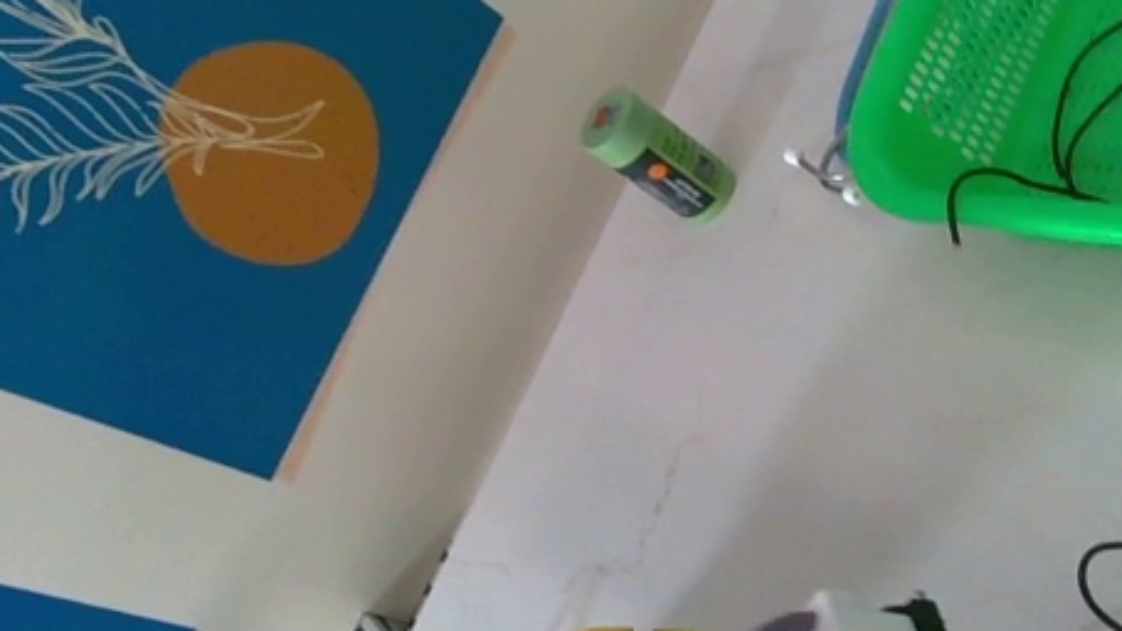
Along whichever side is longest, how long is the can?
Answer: 11.3 centimetres
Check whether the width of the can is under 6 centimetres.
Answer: yep
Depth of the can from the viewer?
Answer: 63.7 centimetres
